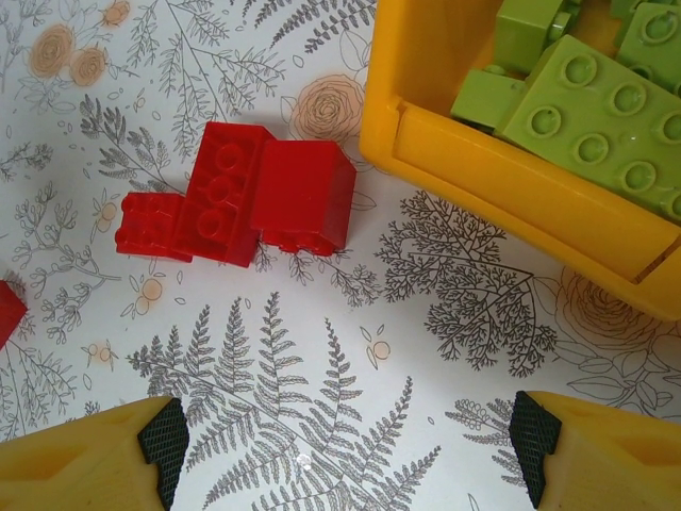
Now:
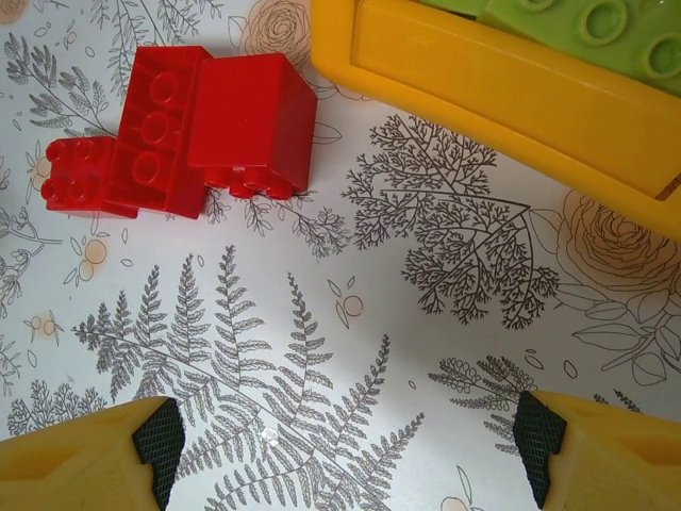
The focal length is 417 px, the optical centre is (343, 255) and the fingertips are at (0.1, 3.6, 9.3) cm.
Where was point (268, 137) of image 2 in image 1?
[321, 209]
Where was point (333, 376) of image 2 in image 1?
[362, 410]
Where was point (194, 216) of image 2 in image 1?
[245, 265]
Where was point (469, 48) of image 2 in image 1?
[489, 157]
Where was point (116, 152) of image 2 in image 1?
[184, 209]
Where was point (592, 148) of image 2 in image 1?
[582, 240]
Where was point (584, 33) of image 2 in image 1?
[577, 156]
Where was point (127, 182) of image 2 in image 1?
[192, 235]
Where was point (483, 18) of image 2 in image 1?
[500, 136]
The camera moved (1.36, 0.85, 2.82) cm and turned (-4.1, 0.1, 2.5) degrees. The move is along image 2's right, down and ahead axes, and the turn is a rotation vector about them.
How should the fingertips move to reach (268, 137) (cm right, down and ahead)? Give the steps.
Match in image 1: (321, 209)
Lens distortion: small
With the camera's turn undone = (321, 209) rotated by (4.1, -0.1, -2.5) degrees = (317, 180)
Shift in x = 317 - 268 = 49 px
Pixels from centre = 317 - 343 = -26 px
Depth = (focal length · move right - pixels from centre · move ahead) / shift = (417 · 1.36 - (-26) · 2.82) / 49 = (567.12 - (-73.32)) / 49 = 640.44 / 49 = 13.1 cm
Right of the camera = (x - centre x) · depth / focal length = (268 - 343) · 13.1 / 417 = -2.4 cm
Down from the camera = (y - centre y) · depth / focal length = (137 - 255) · 13.1 / 417 = -3.7 cm
Offset = (right, down, depth) - fingertips = (-2.4, -3.7, 13.1) - (0.1, 3.6, 9.3) = (-2.5, -7.3, 3.8) cm
Between the fingers? no
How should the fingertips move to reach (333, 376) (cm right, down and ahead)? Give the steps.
Match in image 1: (362, 410)
Lens distortion: small
With the camera's turn undone = (362, 410) rotated by (4.1, -0.1, -2.5) degrees = (367, 376)
Shift in x = 367 - 333 = 34 px
Pixels from centre = 367 - 343 = 24 px
Depth = (focal length · move right - pixels from centre · move ahead) / shift = (417 · 1.36 - 24 · 2.82) / 34 = (567.12 - 67.68) / 34 = 499.44 / 34 = 14.7 cm
Right of the camera = (x - centre x) · depth / focal length = (333 - 343) · 14.7 / 417 = -0.4 cm
Down from the camera = (y - centre y) · depth / focal length = (376 - 255) · 14.7 / 417 = 4.3 cm
Offset = (right, down, depth) - fingertips = (-0.4, 4.3, 14.7) - (0.1, 3.6, 9.3) = (-0.5, 0.7, 5.4) cm
Between the fingers? no
